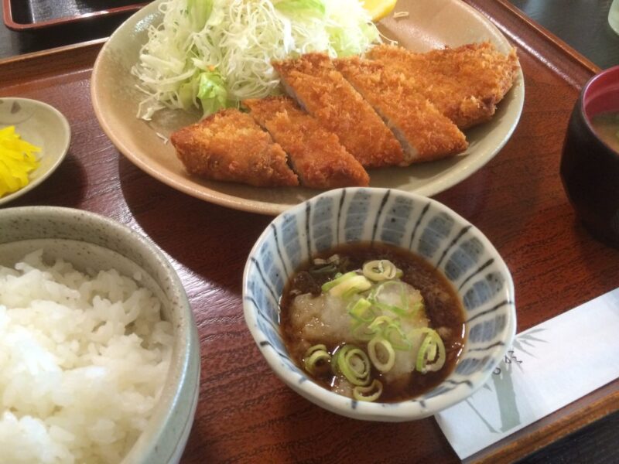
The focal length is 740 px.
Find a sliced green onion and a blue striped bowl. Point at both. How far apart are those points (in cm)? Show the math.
Sliced green onion: at (352, 364), depth ~ 29.1 cm
Blue striped bowl: at (401, 232), depth ~ 32.0 cm
Gap across the image ~ 5.6 cm
Depth gap = 32.0 - 29.1 = 2.9 cm
Total distance = sqrt(gap across the image**2 + depth gap**2) = sqrt(5.6**2 + 2.9**2) = 6.3 cm
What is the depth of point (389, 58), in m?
0.478
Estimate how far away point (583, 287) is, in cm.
36.0
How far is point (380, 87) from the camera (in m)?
0.444
